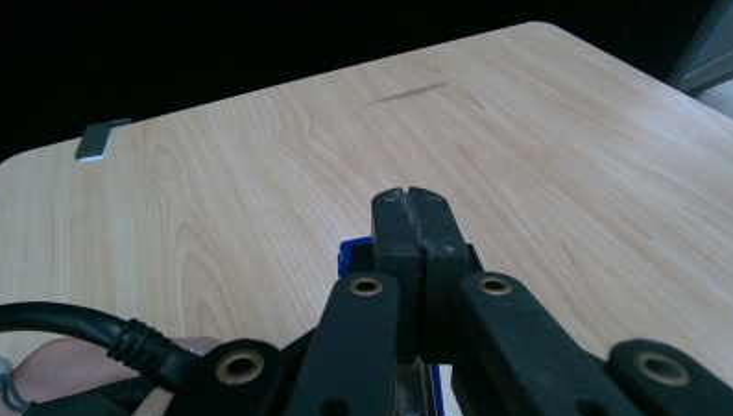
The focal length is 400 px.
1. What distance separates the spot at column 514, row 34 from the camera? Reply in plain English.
From the viewpoint of this photo, the spot at column 514, row 34 is 47.7 centimetres away.
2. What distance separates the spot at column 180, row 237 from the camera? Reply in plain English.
From the viewpoint of this photo, the spot at column 180, row 237 is 27.6 centimetres away.
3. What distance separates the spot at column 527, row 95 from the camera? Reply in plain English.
From the viewpoint of this photo, the spot at column 527, row 95 is 38.7 centimetres away.
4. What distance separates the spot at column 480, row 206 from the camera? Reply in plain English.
From the viewpoint of this photo, the spot at column 480, row 206 is 29.1 centimetres away.
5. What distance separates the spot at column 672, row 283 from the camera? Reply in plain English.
From the viewpoint of this photo, the spot at column 672, row 283 is 24.5 centimetres away.
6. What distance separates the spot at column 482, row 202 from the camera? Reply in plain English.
From the viewpoint of this photo, the spot at column 482, row 202 is 29.4 centimetres away.
